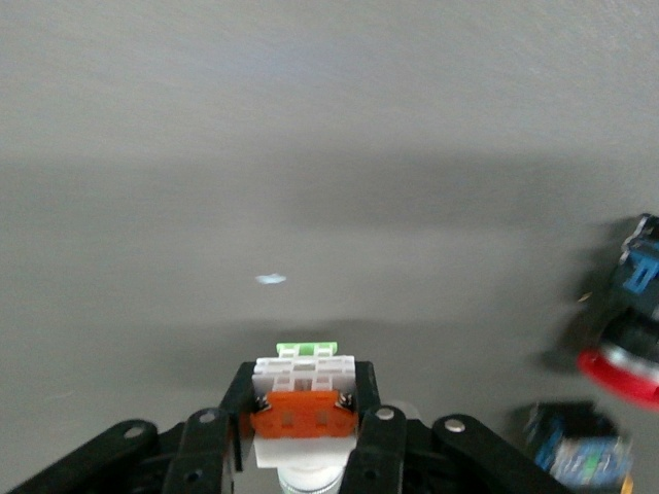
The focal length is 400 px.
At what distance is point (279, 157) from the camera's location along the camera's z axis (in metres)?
0.167

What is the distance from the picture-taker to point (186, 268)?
18.5cm

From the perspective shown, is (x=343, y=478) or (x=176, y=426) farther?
(x=176, y=426)

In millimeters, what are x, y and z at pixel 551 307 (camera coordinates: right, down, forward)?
(106, 27, 191)

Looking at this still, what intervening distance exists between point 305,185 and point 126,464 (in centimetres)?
11.6

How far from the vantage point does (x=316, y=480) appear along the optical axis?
0.147 metres

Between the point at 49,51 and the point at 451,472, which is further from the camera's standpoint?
the point at 49,51

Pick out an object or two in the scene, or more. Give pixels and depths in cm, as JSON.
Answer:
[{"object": "white button", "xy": [305, 386], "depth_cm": 14.1}]

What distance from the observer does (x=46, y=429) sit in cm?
22.2

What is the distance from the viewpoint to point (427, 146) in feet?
0.541

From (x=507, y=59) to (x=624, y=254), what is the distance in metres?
0.101

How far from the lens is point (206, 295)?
19.0 centimetres

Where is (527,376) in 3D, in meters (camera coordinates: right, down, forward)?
(0.101, 0.065, 0.206)

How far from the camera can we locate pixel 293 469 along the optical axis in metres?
0.144

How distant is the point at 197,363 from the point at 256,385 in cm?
7.5

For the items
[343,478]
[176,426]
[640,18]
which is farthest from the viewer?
[640,18]

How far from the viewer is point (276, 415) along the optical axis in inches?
5.22

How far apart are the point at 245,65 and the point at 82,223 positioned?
101 mm
